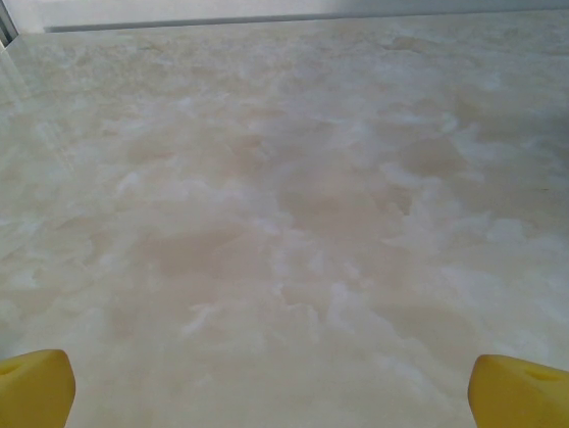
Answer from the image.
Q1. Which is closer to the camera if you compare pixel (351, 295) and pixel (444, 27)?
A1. pixel (351, 295)

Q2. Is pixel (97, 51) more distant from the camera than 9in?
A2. yes

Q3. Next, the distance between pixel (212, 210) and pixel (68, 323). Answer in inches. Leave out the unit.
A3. 3.5

